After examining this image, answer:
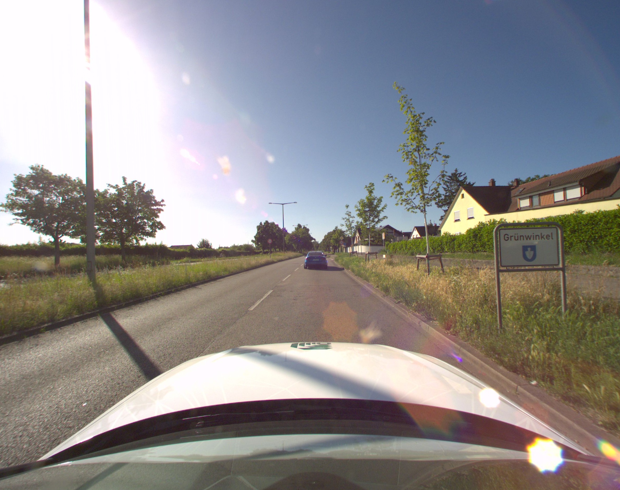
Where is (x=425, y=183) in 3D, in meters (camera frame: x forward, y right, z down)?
(8.13, 3.77, -1.98)

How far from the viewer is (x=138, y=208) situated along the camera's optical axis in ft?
126

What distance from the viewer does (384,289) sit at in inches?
315

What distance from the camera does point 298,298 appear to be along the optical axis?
7.83 meters

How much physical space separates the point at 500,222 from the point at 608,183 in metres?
9.86

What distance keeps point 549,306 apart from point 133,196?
42.8 metres

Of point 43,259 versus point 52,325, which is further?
point 43,259

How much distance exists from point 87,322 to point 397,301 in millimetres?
7410

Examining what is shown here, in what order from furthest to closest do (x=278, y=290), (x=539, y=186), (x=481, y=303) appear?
(x=539, y=186) > (x=278, y=290) > (x=481, y=303)

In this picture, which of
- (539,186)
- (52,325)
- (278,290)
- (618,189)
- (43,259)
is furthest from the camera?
(43,259)

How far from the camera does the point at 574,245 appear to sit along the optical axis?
10.5m

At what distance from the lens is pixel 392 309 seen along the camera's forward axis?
6.29 m

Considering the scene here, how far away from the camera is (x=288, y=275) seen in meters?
14.9

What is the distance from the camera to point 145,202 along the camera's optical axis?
35648mm

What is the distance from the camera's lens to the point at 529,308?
425 cm

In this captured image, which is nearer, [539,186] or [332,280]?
[332,280]

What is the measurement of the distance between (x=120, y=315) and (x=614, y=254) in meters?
16.5

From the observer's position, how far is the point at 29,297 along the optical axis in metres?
5.22

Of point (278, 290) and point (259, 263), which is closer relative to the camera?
point (278, 290)

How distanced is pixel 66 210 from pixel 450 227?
142 feet

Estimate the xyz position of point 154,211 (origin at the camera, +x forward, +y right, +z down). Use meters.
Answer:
(40.08, -25.28, -5.46)

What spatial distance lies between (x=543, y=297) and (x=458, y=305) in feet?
4.11

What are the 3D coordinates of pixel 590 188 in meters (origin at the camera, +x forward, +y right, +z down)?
(18.98, 21.25, -4.22)
